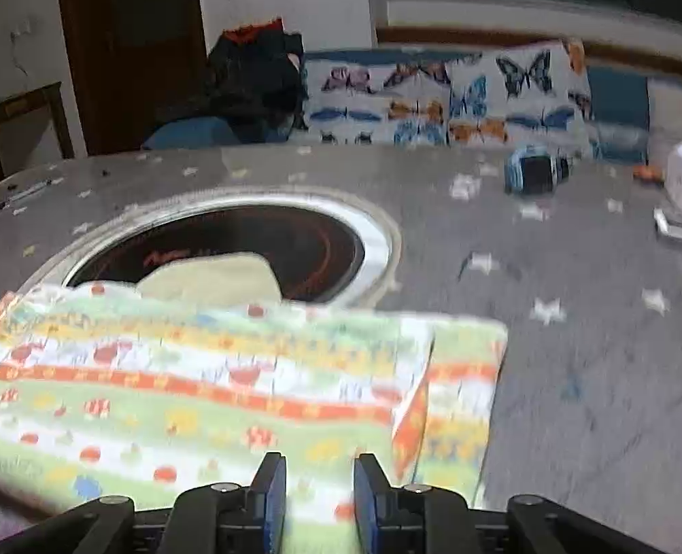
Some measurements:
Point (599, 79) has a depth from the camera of 173 cm.
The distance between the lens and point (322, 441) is 19 cm.
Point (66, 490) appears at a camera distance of 17 cm.
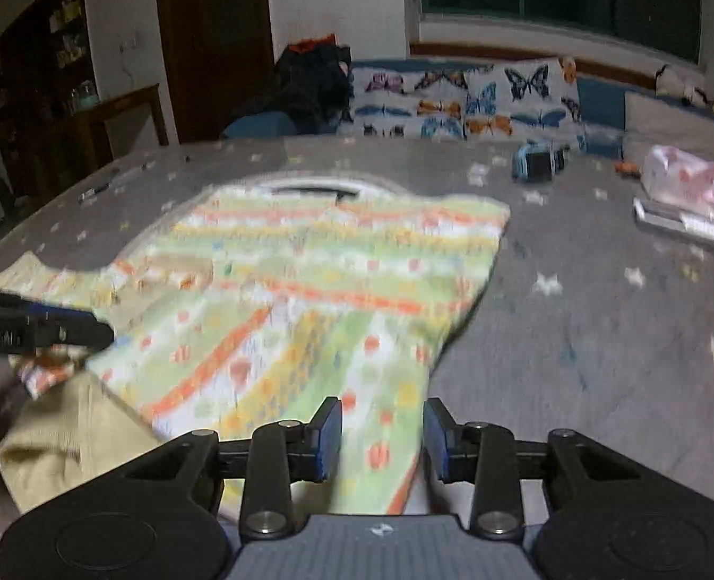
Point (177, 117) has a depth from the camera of 242 cm.
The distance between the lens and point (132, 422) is 18 cm.
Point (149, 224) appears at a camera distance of 42 cm.
